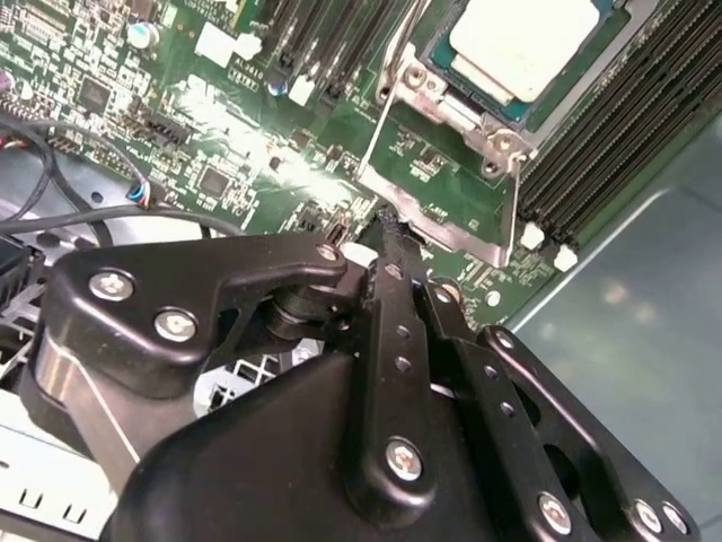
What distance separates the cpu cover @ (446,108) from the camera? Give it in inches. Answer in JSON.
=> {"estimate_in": 7.0}
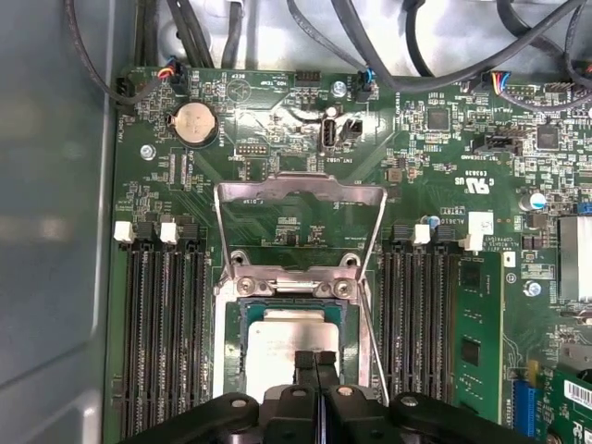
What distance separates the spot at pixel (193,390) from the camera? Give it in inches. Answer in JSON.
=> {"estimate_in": 6.9}
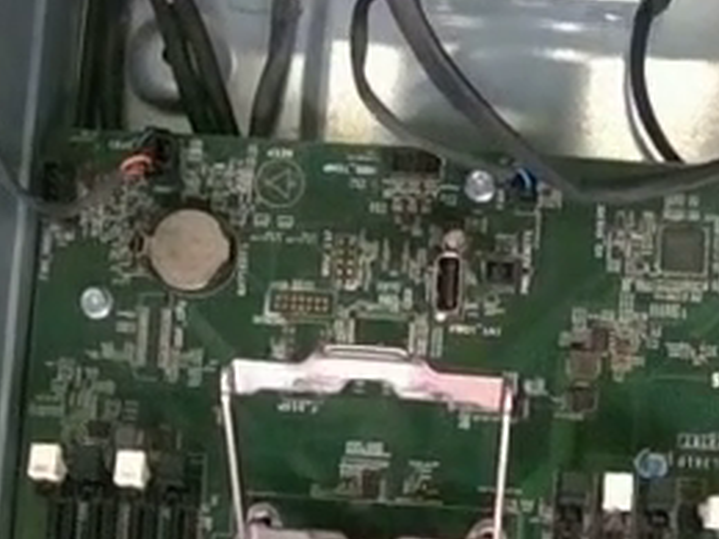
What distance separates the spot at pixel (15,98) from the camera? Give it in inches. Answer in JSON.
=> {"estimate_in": 10.9}
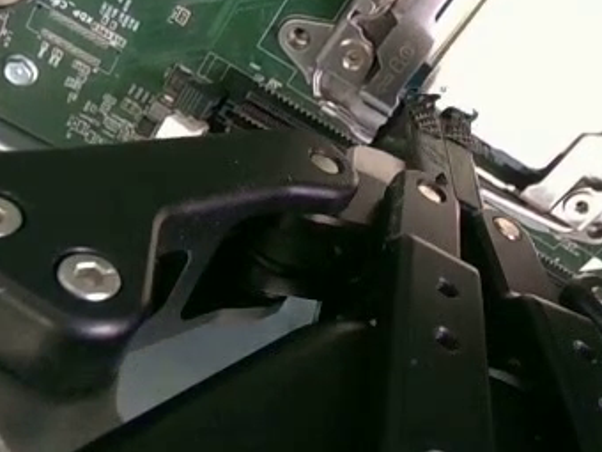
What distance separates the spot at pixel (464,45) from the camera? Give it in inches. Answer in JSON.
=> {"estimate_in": 5.9}
